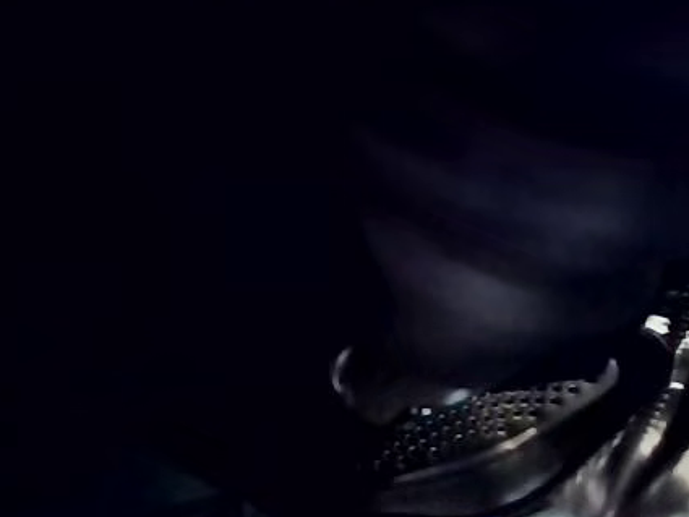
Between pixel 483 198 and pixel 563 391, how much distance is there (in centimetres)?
5.3

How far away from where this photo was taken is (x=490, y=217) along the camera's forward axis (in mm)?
61

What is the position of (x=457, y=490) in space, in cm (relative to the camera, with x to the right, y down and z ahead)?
(2.1, 4.3, 8.8)

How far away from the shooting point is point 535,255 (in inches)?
2.48

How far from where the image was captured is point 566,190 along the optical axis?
0.191 ft

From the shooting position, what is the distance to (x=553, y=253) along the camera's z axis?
2.47 inches

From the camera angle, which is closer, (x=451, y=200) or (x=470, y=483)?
(x=451, y=200)

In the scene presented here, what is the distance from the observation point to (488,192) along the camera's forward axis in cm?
5.9

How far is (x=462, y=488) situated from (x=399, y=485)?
12 millimetres

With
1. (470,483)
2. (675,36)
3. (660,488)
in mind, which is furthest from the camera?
(660,488)

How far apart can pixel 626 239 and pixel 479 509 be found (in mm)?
55

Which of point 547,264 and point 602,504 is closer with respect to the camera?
point 547,264

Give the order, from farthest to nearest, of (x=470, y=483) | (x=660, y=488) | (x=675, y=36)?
(x=660, y=488)
(x=470, y=483)
(x=675, y=36)

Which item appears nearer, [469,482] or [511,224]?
[511,224]

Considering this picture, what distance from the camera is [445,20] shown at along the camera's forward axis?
1.92 inches

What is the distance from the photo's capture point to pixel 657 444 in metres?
0.11

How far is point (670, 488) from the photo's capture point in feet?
0.36

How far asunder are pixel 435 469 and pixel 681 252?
2.08 inches

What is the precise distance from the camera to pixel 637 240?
0.06 metres

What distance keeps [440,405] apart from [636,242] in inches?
1.63

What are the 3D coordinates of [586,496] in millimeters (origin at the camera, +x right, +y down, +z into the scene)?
(52, 52, 102)

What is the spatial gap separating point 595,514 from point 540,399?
0.109 ft

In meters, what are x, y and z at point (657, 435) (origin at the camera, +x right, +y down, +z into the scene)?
(0.074, 0.042, 0.113)
